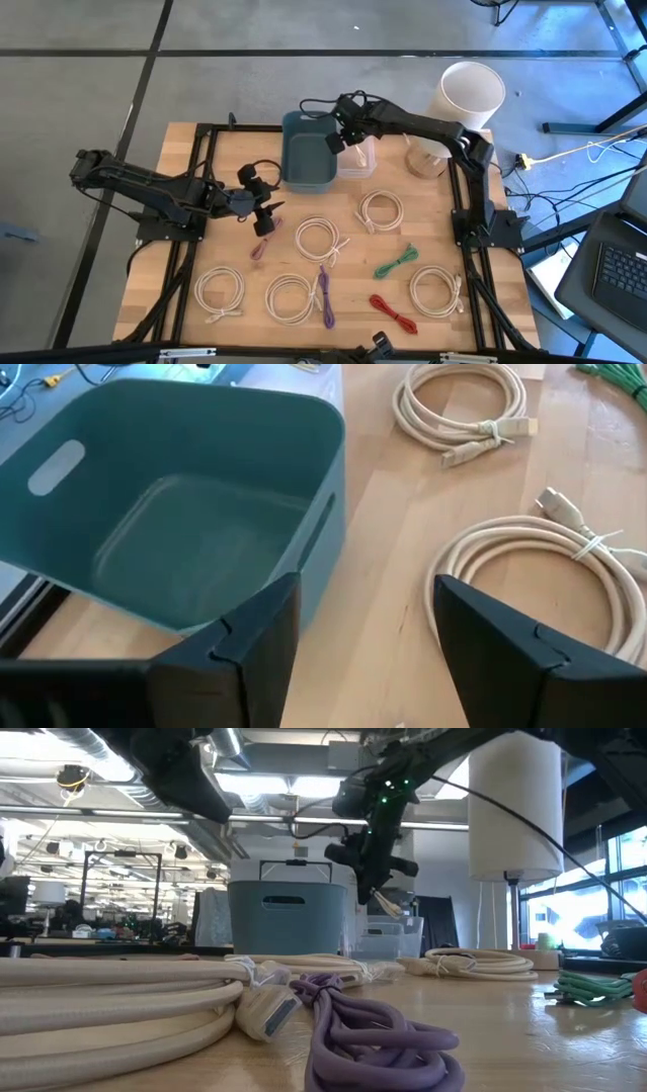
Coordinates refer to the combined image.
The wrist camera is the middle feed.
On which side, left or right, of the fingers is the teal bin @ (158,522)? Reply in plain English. With the gripper as reference, the teal bin @ (158,522) sits to the left.
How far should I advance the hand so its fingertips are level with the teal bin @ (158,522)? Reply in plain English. Measured along the approach axis, the fingertips are short of the teal bin @ (158,522) by 271 mm.
